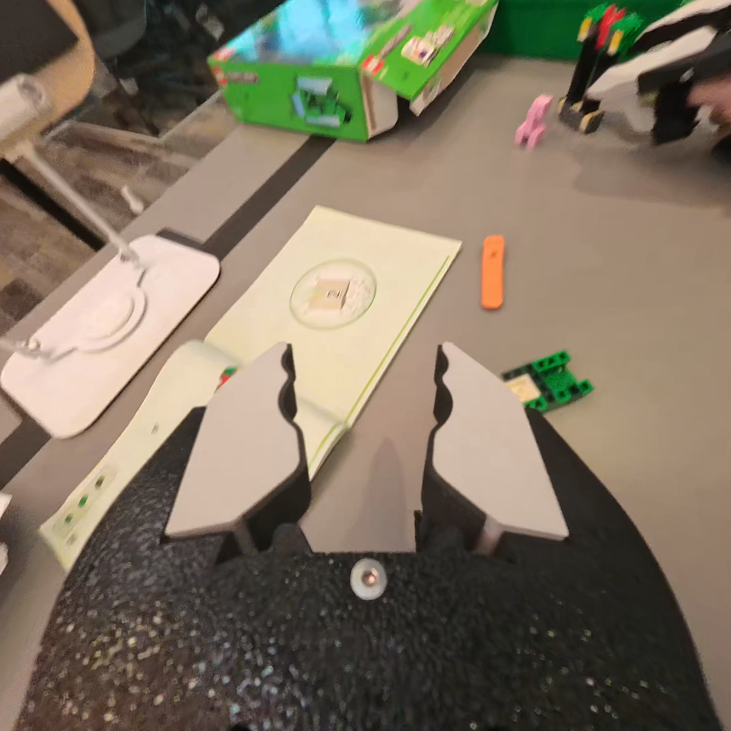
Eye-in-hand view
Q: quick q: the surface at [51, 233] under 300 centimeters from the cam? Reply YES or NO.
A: YES
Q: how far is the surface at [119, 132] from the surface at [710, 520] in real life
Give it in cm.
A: 343.7 centimeters
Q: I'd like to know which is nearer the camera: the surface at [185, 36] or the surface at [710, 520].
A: the surface at [710, 520]
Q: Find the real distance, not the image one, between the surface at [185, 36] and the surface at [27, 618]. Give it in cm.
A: 394.1 centimeters
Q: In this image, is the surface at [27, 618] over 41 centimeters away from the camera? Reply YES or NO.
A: NO
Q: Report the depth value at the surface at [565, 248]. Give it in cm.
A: 26.9 centimeters
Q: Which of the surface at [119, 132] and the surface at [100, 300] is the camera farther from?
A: the surface at [119, 132]
